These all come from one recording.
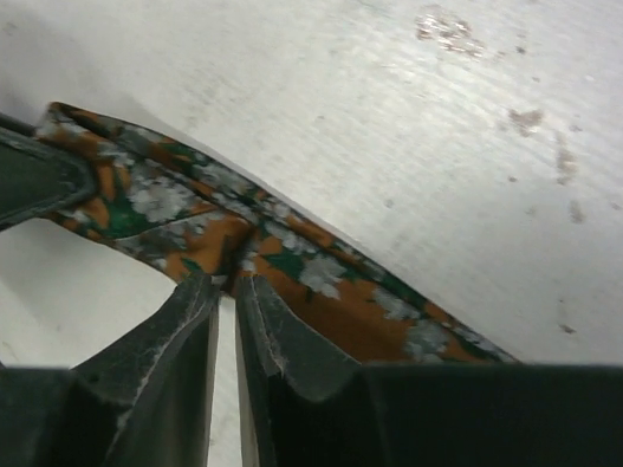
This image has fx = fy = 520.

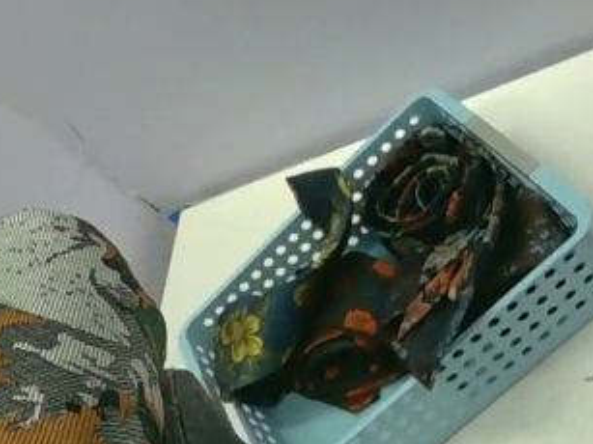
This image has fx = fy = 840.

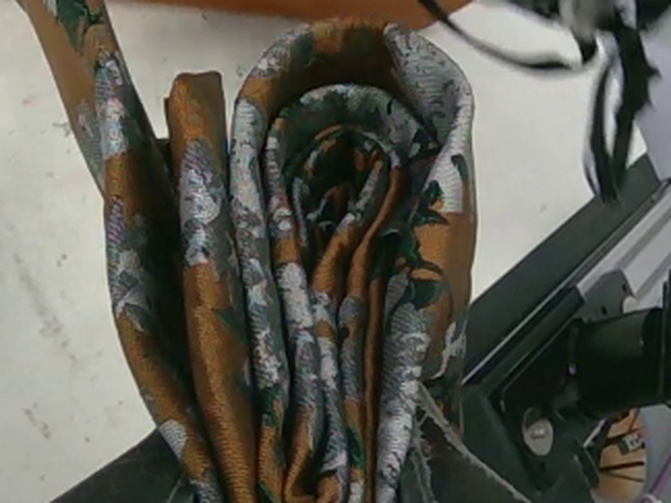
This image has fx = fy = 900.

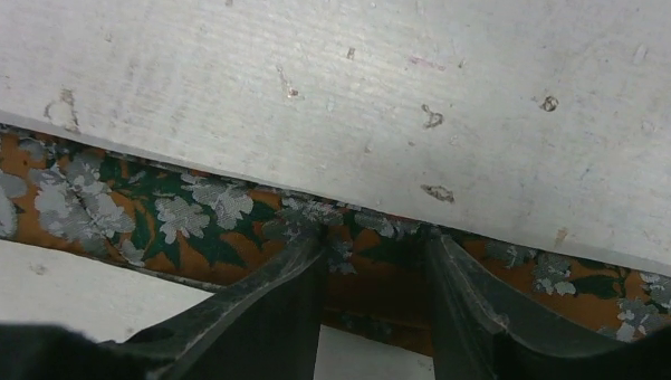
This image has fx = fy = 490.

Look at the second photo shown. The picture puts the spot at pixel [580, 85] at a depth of 706 millimeters.
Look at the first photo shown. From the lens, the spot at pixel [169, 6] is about 194 millimeters away.
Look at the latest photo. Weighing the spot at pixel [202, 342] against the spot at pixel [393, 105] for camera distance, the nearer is the spot at pixel [202, 342].
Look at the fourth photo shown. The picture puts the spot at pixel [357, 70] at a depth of 152 millimeters.
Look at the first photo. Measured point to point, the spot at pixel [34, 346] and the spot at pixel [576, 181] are 227 millimeters apart.
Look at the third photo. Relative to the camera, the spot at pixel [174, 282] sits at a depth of 115 millimeters.
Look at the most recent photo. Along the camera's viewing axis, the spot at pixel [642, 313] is 149 millimeters out.
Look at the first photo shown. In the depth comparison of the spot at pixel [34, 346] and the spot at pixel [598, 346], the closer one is the spot at pixel [598, 346].
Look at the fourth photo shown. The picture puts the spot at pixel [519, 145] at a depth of 149 millimeters.
